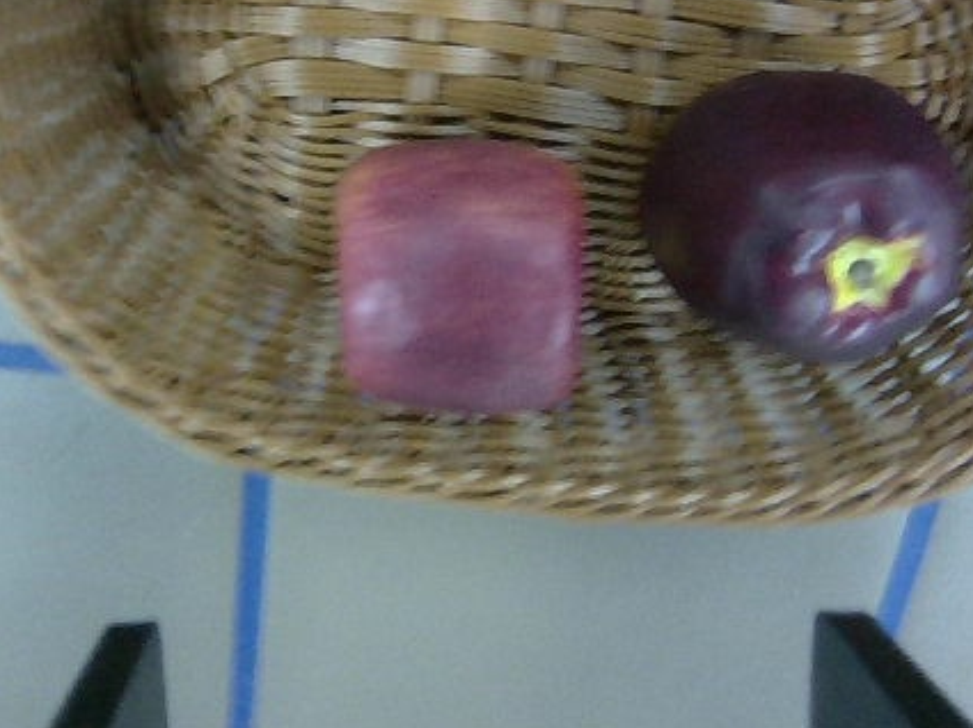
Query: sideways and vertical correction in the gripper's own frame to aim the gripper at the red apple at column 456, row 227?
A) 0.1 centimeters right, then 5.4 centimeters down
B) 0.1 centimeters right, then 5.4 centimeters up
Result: B)
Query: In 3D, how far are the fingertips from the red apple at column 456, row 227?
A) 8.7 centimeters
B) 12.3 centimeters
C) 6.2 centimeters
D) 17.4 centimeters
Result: B)
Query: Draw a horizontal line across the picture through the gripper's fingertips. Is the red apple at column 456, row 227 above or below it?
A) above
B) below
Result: A)
